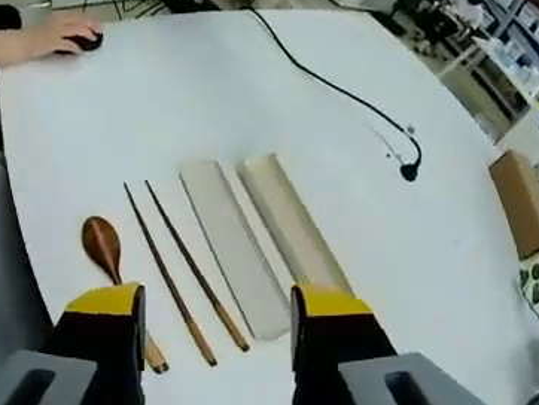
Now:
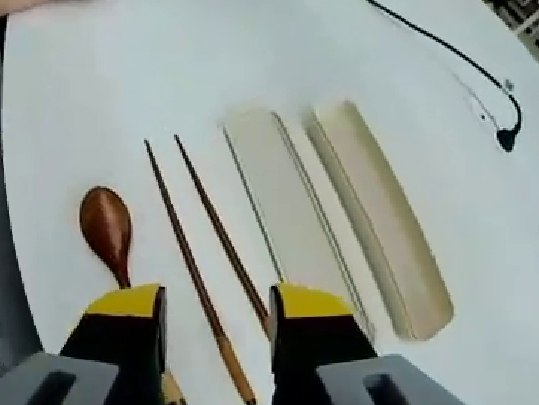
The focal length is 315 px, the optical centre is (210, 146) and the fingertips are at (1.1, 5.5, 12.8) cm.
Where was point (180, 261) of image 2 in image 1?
[156, 269]
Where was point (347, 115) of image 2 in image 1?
[269, 162]
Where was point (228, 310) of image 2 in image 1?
[192, 302]
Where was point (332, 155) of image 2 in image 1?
[259, 194]
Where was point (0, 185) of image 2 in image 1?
[12, 221]
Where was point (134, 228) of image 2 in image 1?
[121, 246]
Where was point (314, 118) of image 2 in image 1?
[244, 165]
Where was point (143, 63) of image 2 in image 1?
[117, 120]
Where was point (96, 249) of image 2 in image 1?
[96, 259]
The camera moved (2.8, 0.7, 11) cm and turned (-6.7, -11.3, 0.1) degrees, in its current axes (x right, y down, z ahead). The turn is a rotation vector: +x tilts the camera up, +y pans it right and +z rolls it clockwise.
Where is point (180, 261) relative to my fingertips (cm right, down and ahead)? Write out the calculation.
Same point in image 1: (156, 269)
Lens distortion: too large to triangulate
Depth: about 22.4 cm
Right of the camera: about -2.2 cm
Down from the camera: about 8.6 cm
Offset = (right, down, depth) - fingertips = (-2.2, 8.6, 22.4) - (1.1, 5.5, 12.8) = (-3.3, 3.1, 9.6) cm
Between the fingers? no
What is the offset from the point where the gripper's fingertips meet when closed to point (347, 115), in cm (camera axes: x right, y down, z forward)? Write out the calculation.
Same point in image 1: (269, 162)
Lens distortion: too large to triangulate
Depth: about 28.7 cm
Right of the camera: about 13.5 cm
Down from the camera: about -3.1 cm
Offset = (right, down, depth) - fingertips = (13.5, -3.1, 28.7) - (1.1, 5.5, 12.8) = (12.4, -8.6, 15.9) cm
Between the fingers? no
